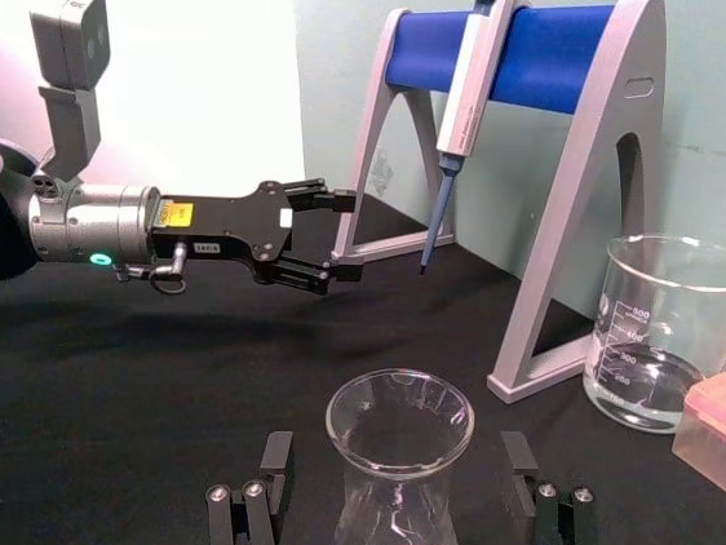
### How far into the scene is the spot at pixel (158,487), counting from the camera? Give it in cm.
30.8 cm

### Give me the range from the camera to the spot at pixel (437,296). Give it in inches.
20.9 in

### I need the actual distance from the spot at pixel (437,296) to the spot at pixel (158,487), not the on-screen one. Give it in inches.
12.6 in

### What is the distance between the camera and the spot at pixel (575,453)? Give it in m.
0.331 m

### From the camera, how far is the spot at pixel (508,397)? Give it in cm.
37.3 cm

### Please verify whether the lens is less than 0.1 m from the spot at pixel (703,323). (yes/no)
no

